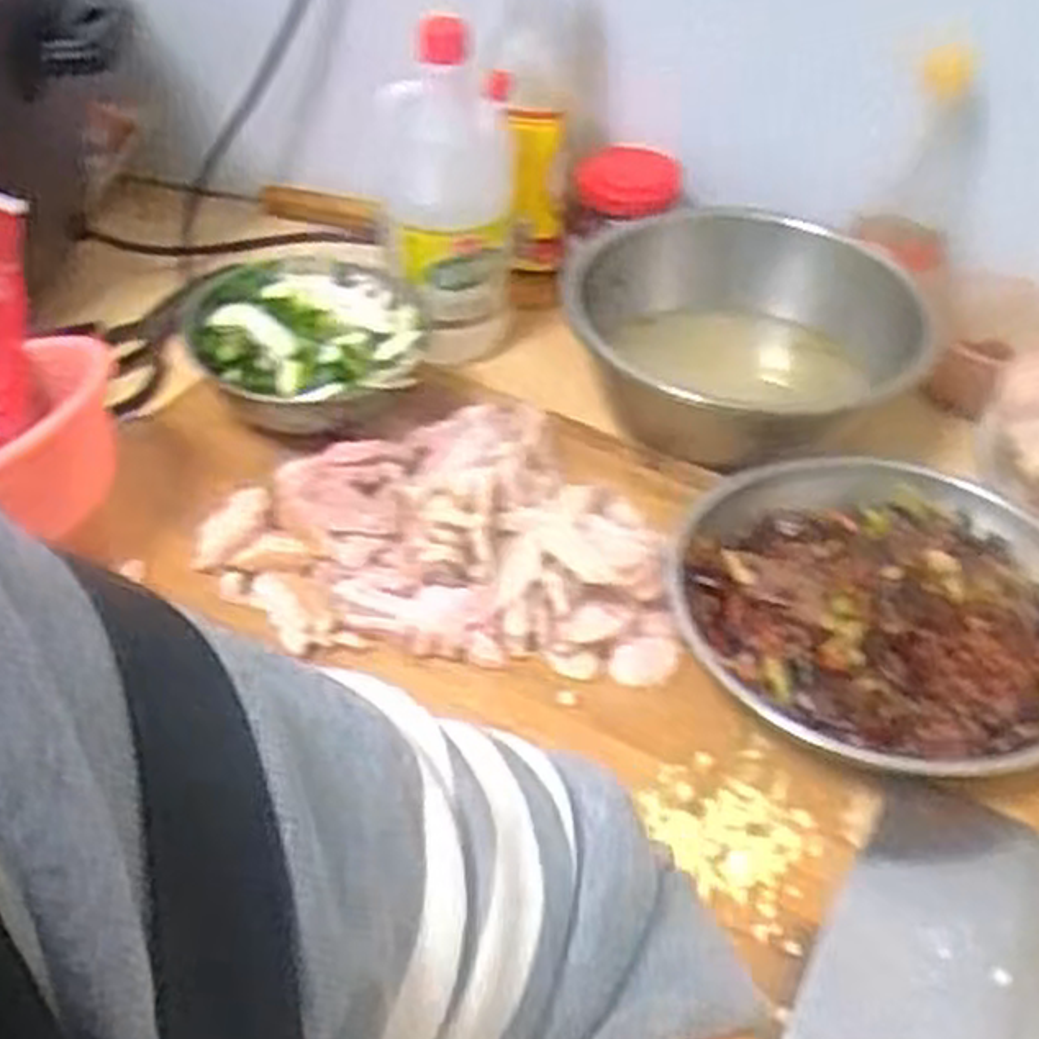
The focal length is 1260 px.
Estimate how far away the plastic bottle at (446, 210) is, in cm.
83.3
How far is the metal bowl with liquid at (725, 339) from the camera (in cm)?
82.4
